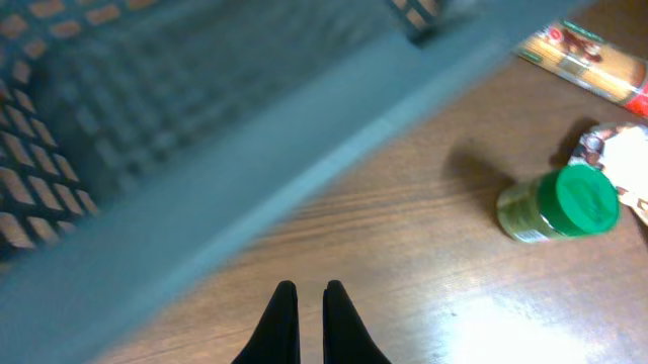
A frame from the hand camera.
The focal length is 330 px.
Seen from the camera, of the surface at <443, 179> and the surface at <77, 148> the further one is the surface at <443, 179>.
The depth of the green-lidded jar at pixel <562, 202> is 28.8 cm.
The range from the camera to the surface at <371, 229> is 33.9 cm.
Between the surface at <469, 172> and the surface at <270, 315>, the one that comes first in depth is the surface at <270, 315>.
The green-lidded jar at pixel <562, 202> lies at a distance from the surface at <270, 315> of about 31.0 cm.
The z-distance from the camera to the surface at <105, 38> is 30.7 cm.
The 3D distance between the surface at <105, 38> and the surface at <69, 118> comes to 8.5 cm.
